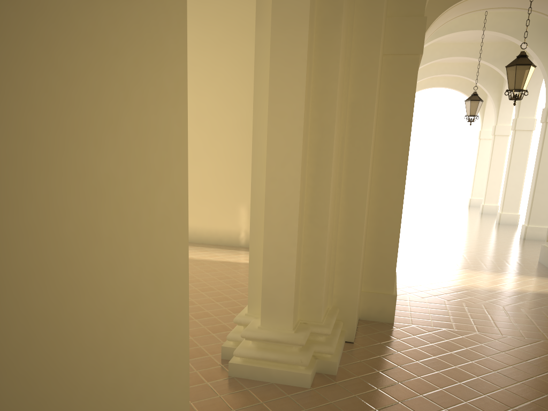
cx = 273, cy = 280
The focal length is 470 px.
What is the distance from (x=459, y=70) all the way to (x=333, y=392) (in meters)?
20.9

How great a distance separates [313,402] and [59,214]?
171 inches

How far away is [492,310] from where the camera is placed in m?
7.57

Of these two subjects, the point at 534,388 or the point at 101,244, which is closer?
the point at 101,244

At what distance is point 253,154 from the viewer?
4.94 m

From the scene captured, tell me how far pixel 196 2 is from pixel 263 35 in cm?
741

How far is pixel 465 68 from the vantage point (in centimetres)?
2099

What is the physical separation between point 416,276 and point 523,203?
24.2 meters

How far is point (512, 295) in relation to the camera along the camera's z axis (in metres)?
8.46

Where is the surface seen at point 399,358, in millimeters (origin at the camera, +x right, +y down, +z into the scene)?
(1493, 928, 5577)

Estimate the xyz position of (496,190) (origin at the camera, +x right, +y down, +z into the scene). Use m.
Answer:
(10.39, -4.20, 21.84)

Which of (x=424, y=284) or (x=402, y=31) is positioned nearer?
(x=402, y=31)

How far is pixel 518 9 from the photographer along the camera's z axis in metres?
10.4

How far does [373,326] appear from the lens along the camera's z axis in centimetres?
660

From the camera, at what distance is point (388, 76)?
19.8 ft

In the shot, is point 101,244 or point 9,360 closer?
point 9,360

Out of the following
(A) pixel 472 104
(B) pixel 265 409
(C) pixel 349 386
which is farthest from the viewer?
(A) pixel 472 104

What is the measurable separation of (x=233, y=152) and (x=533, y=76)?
40.7ft

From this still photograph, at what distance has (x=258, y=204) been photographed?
5057mm

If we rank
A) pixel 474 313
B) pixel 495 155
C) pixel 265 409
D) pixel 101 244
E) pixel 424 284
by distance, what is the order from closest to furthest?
pixel 101 244 → pixel 265 409 → pixel 474 313 → pixel 424 284 → pixel 495 155

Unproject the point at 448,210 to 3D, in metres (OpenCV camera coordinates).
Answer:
(8.57, -3.42, 23.00)

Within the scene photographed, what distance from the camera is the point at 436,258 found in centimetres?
1147

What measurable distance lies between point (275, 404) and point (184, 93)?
13.4 ft
